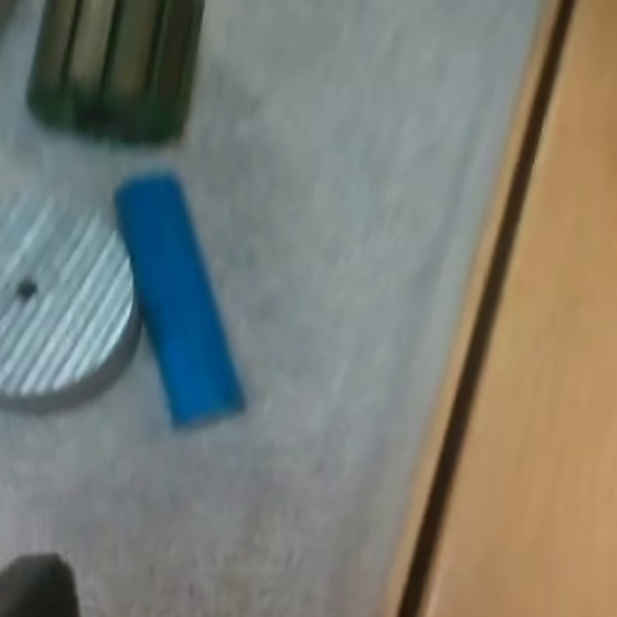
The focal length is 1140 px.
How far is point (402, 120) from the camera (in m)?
0.307
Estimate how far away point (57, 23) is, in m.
0.277
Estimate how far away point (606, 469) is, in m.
0.283
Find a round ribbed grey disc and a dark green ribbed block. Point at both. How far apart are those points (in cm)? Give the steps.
Round ribbed grey disc: at (29, 314), depth ~ 25.4 cm
Dark green ribbed block: at (115, 51), depth ~ 27.3 cm
Difference in the image plane ~ 6.4 cm
Depth difference = 27.3 - 25.4 = 1.9 cm
Total distance = sqrt(difference in the image plane**2 + depth difference**2) = sqrt(6.4**2 + 1.9**2) = 6.7 cm
